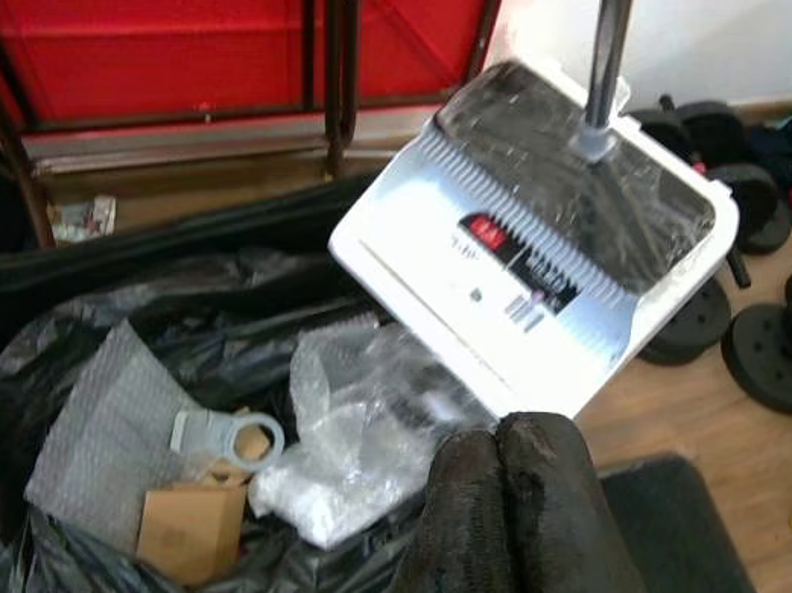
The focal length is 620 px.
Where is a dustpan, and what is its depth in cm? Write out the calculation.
Pixel: (531, 234)
Opposite edges: (457, 92), (675, 311)
Apparent size = √((675 - 457)² + (311 - 92)²) = 309 px
Physical size ≈ 25.6 cm
Depth = focal length × physical size / apparent size = 620 × 25.6 / 309 = 51.4 cm
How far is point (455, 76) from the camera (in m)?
0.919
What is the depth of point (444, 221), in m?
0.532
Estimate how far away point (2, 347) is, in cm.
56.5
